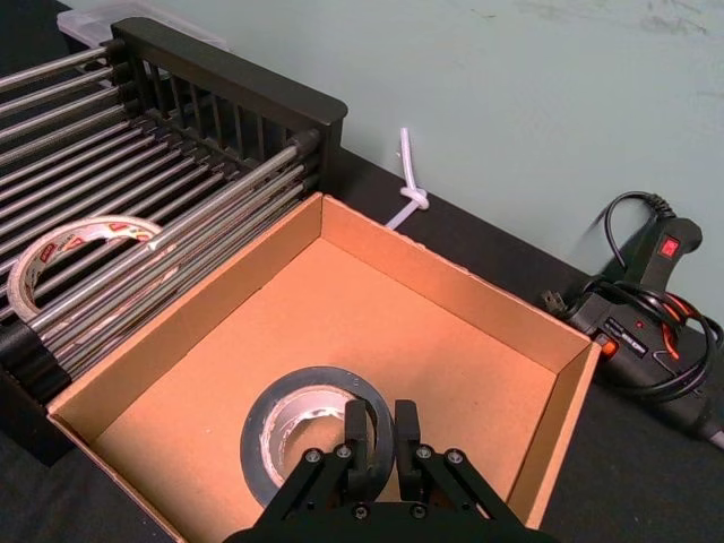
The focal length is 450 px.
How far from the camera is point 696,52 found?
236 millimetres

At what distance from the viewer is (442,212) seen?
371 mm

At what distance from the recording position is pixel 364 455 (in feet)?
0.510

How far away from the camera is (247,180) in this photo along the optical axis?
25.0cm

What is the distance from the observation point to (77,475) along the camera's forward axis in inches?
8.34

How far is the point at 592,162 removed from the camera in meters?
0.299

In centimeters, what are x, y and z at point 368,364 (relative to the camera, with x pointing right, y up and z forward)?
(0.2, -5.2, 26.7)

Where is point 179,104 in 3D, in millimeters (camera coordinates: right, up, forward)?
(-151, 141, 360)

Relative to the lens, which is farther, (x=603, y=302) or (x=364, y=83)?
(x=364, y=83)

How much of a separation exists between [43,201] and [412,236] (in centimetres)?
27.4

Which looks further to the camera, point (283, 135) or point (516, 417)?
point (283, 135)

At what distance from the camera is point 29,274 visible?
26.2 centimetres

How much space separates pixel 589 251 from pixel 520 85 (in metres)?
0.134

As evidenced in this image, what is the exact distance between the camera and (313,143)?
11.11 inches

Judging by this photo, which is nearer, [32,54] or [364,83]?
[364,83]

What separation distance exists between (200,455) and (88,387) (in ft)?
0.204

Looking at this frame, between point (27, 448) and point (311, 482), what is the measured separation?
5.49 inches

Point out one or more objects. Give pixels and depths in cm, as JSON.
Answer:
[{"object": "glue gun", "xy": [646, 306], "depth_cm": 25.2}]
